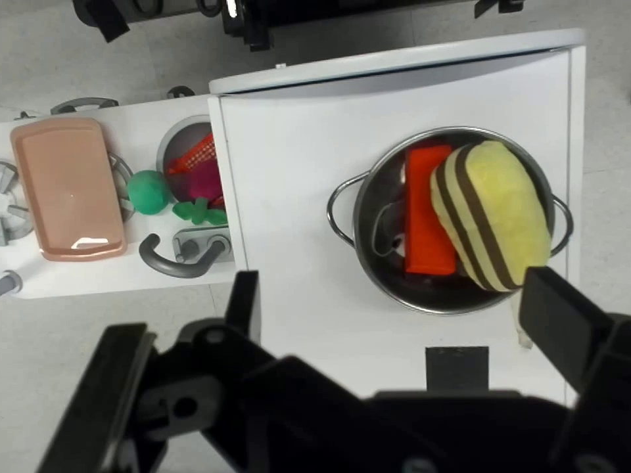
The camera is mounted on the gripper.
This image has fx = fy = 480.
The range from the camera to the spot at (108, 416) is 9 centimeters.
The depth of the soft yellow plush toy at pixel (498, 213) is 27 centimeters.
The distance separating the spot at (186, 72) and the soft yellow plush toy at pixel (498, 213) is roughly 103 centimeters.
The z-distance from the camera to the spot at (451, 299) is 33 centimeters.
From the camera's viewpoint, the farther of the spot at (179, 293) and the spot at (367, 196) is the spot at (179, 293).
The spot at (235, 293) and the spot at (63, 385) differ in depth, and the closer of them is the spot at (235, 293).
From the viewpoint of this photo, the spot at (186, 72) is 114 centimeters away.
